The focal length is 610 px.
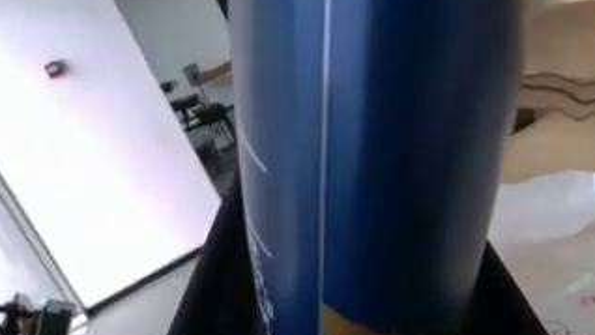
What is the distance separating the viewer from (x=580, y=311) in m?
0.438

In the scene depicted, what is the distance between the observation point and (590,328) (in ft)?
1.370

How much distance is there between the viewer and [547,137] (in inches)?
31.46

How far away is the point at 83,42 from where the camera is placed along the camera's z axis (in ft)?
11.882

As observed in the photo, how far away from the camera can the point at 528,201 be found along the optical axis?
53.5 centimetres

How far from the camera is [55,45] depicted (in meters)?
3.574

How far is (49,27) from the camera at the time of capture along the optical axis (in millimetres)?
3546

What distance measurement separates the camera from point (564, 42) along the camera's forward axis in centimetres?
97.3

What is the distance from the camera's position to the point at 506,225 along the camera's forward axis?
0.544 meters
